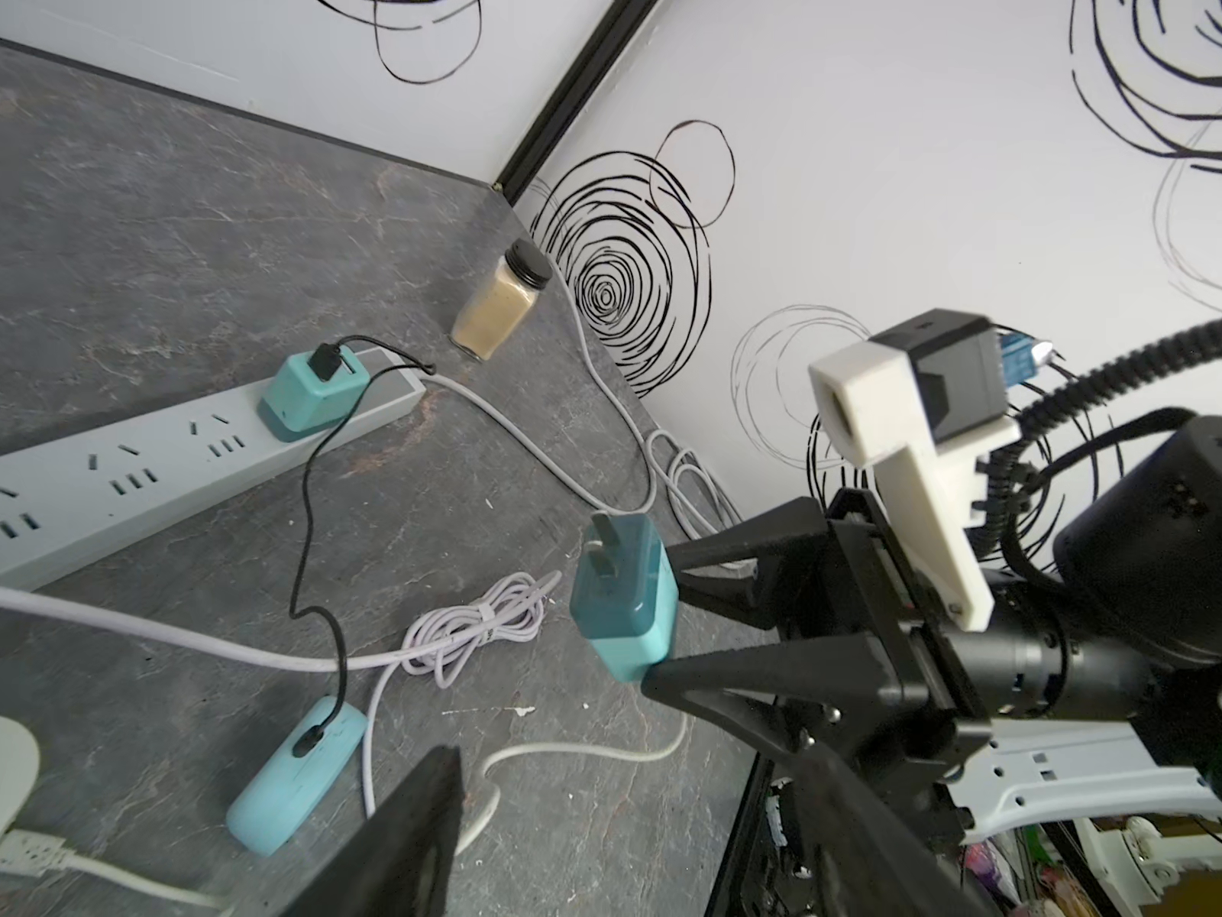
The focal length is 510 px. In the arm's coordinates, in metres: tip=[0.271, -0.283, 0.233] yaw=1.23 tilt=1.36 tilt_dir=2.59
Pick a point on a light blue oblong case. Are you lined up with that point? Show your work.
Light blue oblong case: pixel (295, 776)
Where the gripper would land if lowered straight down: (242, 905)
Offset right in the image ≈ -0.008 m (measured in the arm's xy plane; from this camera angle, the point appears right of the landing spot)
Offset up in the image ≈ 0.035 m
Image right, in the arm's axes = (cos(yaw), sin(yaw)) = (cos(1.23), sin(1.23)) = (0.334, 0.942)
Image up, in the arm's axes = (-sin(yaw), cos(yaw)) = (-0.942, 0.334)
Move = offset right × image right + offset up × image up = -0.008 × (0.334, 0.942) + 0.035 × (-0.942, 0.334) = (-0.036, 0.004) m
Goal = tip + move = (0.271, -0.283) + (-0.036, 0.004) = (0.235, -0.279) m
Length of the move = √((-0.036)² + 0.004²) = 0.036 m
Lined up (within 0.02 m)? 0.036 ≥ 0.02, so no
